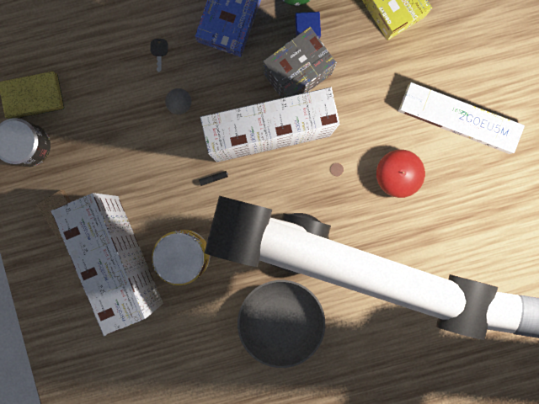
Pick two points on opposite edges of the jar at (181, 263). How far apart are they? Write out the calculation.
True size ≈ 7.5 cm
Edge pixels: (175, 232), (185, 284)
Apparent size = √((185 − 175)² + (284 − 232)²) = 53 px
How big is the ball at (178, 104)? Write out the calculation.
True size ≈ 3.8 cm
Edge pixels: (178, 88), (178, 114)
Apparent size = 114 − 88 = 26 px
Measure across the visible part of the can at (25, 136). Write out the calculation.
True size ≈ 6.7 cm
Edge pixels: (25, 120), (25, 166)
Apparent size = 166 − 120 = 46 px
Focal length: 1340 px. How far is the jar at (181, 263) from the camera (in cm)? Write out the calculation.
Depth = focal length × true size / apparent size = 1340 × 7.5 / 53 = 189.6 cm
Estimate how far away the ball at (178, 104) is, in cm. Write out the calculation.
Depth = focal length × true size / apparent size = 1340 × 3.8 / 26 = 195.8 cm
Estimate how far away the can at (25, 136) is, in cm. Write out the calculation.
Depth = focal length × true size / apparent size = 1340 × 6.7 / 46 = 195.2 cm
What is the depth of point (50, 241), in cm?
204.3
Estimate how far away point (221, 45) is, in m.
1.978
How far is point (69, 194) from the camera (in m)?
2.044
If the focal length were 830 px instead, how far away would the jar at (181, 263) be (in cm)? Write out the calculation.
Depth = focal length × true size / apparent size = 830 × 7.5 / 53 = 117.5 cm
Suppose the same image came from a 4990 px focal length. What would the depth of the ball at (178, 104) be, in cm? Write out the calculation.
Depth = focal length × true size / apparent size = 4990 × 3.8 / 26 = 729.3 cm
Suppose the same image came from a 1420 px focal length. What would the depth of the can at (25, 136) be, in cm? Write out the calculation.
Depth = focal length × true size / apparent size = 1420 × 6.7 / 46 = 206.8 cm
